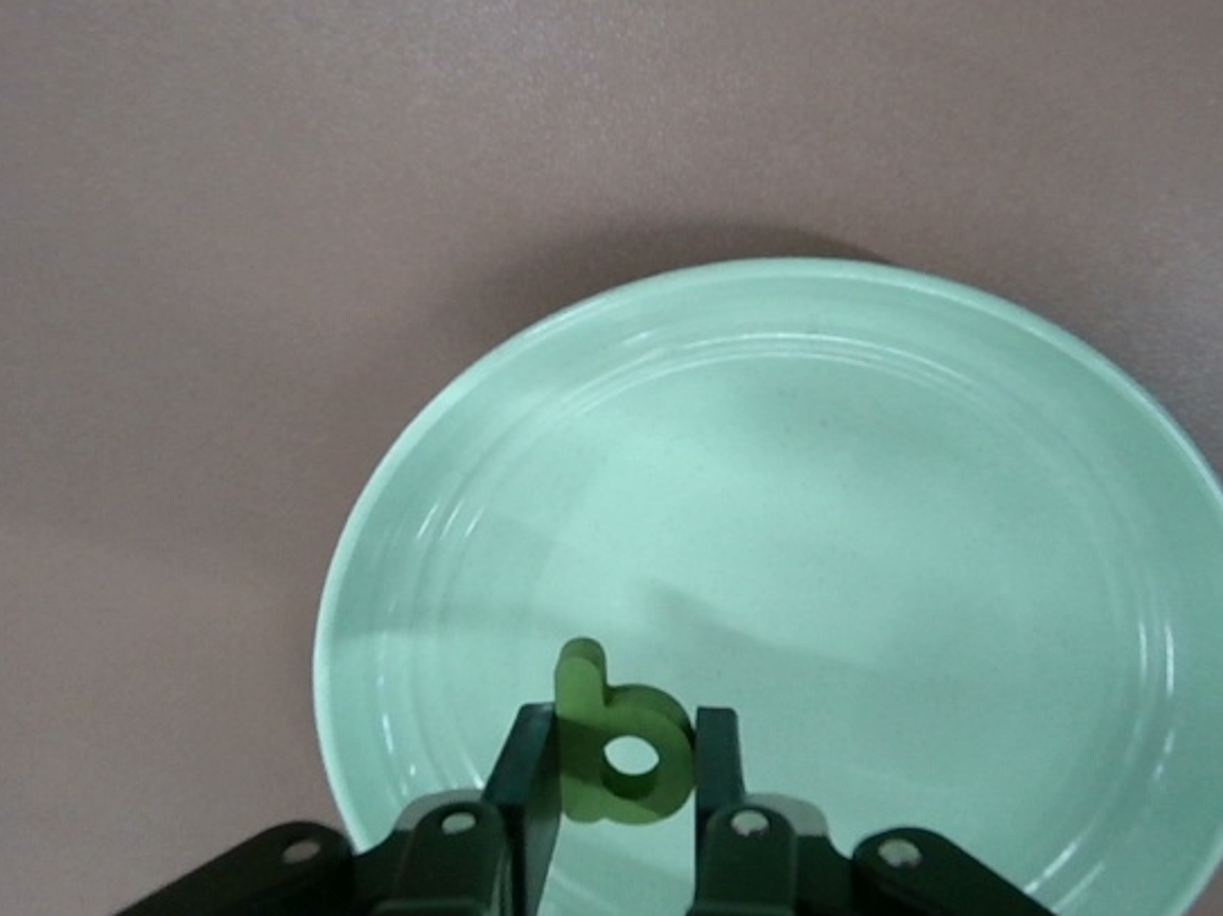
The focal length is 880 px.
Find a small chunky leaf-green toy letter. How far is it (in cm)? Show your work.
Position in the image: (599, 714)
Endpoints: (559, 733), (692, 726)
Size in the image = √((692 - 559)² + (733 - 726)²) = 133 px
Actual size ≈ 2.3 cm
Distance from the camera = focal length × actual size / size in the image = 880 × 2.3 / 133 = 15.2 cm
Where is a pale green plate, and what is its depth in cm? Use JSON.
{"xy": [849, 504], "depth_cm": 19.2}
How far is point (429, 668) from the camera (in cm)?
20.3
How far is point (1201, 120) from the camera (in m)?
0.171
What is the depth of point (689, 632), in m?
0.203
